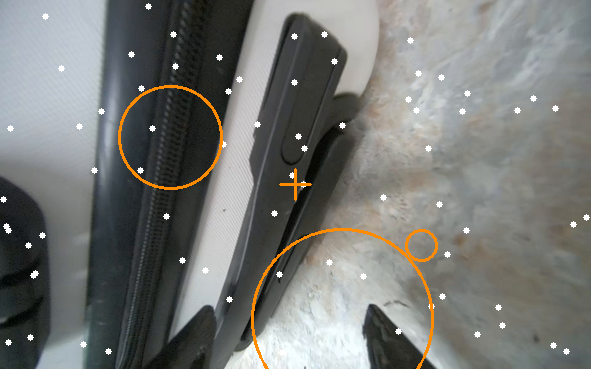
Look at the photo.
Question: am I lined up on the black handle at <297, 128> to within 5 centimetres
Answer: no

